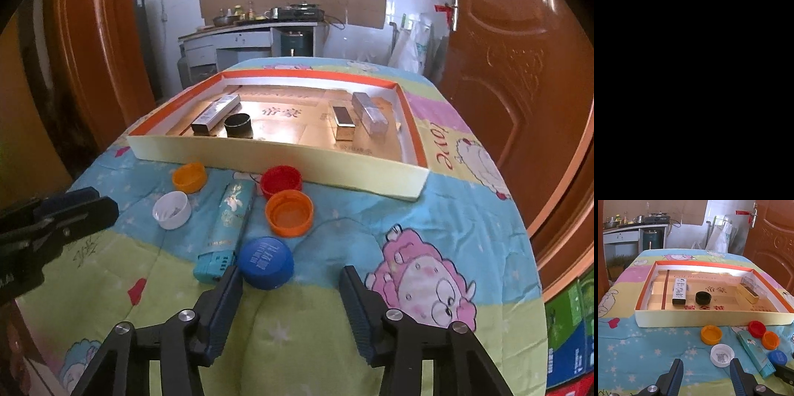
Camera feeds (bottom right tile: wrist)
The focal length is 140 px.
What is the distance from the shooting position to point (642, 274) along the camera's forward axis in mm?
355

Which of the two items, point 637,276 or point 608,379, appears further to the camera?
point 637,276

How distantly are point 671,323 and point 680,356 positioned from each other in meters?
0.05

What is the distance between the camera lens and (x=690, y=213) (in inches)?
72.53

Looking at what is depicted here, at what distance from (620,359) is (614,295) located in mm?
161

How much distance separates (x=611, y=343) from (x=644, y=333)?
5.2 centimetres

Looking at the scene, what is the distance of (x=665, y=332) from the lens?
0.628ft

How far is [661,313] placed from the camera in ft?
0.60

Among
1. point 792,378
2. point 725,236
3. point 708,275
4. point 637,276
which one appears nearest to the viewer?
point 792,378

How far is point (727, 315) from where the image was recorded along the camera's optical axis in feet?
0.66

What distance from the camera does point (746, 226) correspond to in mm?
1562

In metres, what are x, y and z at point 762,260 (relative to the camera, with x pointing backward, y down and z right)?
(-0.899, -0.295, 0.473)

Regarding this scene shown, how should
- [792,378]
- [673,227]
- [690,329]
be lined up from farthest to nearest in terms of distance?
[673,227]
[690,329]
[792,378]

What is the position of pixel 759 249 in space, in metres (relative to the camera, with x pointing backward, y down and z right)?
(-0.922, -0.392, 0.467)

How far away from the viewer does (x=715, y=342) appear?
17.7 cm

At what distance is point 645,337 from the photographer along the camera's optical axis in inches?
7.05

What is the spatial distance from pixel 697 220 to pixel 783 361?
2216mm

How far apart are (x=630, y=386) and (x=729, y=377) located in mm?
118

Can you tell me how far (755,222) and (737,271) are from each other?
2.817 ft

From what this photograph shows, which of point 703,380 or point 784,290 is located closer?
point 703,380

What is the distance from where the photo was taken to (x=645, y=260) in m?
0.47

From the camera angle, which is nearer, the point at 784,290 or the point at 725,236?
the point at 784,290

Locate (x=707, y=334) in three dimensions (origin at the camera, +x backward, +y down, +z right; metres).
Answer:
(-0.189, 0.051, 0.016)
